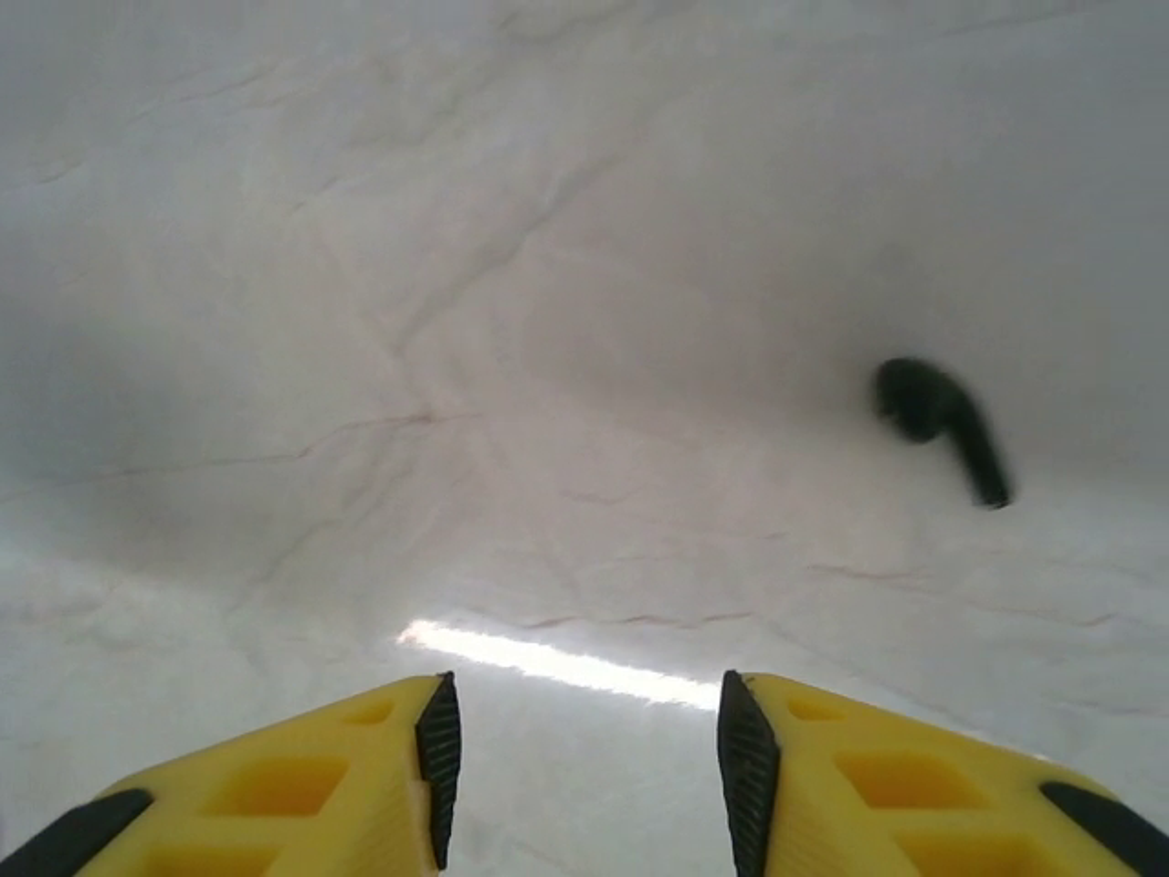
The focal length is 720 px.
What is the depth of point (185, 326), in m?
0.18
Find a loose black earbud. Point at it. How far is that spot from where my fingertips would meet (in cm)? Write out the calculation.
Where the fingertips would meet: at (587, 711), depth ≈ 9.3 cm
Loose black earbud: at (934, 421), depth ≈ 13.0 cm
Ahead = object depth - fingertip depth = 13.0 - 9.3 = 3.7 cm
Right of the fingertips ≈ 6.4 cm
Down from the fingertips ≈ -3.9 cm
Total distance = √(ahead² + right² + down²) = √(3.7² + 6.4² + (-3.9)²) = 8.4 cm
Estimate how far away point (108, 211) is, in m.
0.18
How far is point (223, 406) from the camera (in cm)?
18.3
